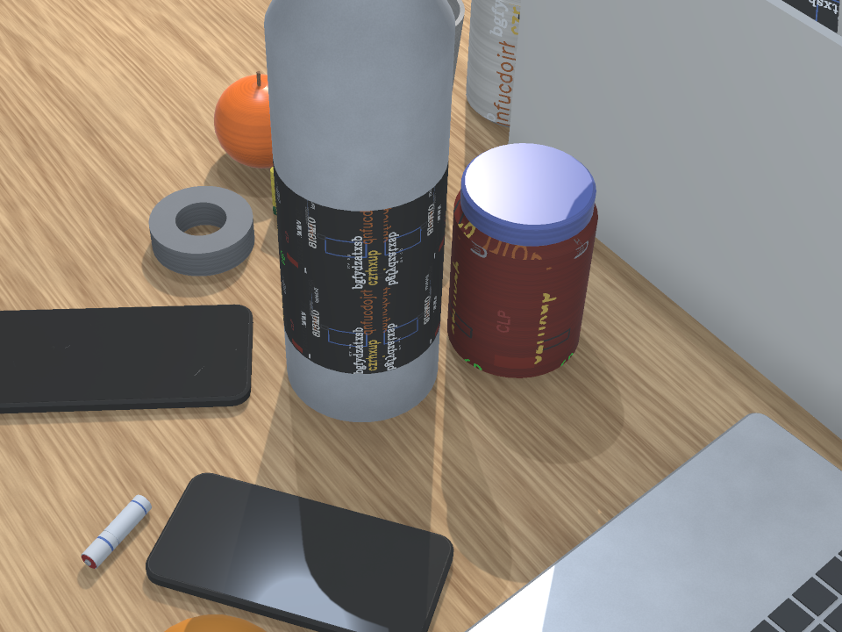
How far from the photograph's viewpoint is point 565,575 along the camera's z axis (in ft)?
2.182

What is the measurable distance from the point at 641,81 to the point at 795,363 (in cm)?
18.2

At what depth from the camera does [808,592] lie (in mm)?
660

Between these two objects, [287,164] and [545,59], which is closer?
[287,164]

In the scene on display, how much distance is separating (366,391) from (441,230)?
104 millimetres

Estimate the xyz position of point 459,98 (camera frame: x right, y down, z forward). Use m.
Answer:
(0.028, -0.157, 0.967)

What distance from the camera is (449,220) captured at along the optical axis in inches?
34.31

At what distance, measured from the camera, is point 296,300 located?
702 mm

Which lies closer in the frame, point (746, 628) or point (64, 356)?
point (746, 628)

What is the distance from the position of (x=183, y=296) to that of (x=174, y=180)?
11.3 centimetres

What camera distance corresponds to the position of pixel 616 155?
31.91 inches

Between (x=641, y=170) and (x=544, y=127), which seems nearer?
(x=641, y=170)

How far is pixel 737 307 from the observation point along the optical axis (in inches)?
30.53

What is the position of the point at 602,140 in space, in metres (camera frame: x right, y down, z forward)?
(0.111, -0.107, 0.815)

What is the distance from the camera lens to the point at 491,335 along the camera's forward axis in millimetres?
747

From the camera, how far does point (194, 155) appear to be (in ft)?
2.994

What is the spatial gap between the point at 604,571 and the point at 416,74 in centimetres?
26.4
